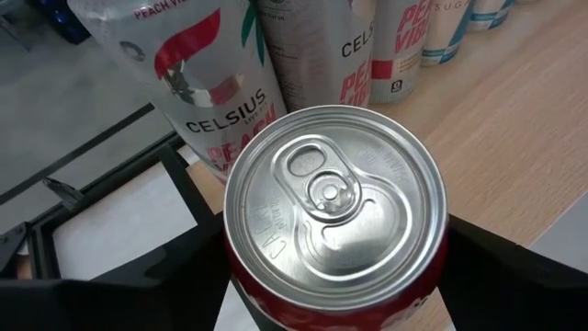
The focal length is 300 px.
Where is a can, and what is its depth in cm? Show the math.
Pixel: (335, 200)
Opposite edges: (224, 217), (446, 217)
Apparent size = 446 - 224 = 222 px
Physical size: about 5.4 cm
Distance from the camera = focal length * physical size / apparent size = 300 * 5.4 / 222 = 7.3 cm
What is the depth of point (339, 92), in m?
0.148
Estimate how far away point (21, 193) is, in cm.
154.3
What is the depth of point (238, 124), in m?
0.126
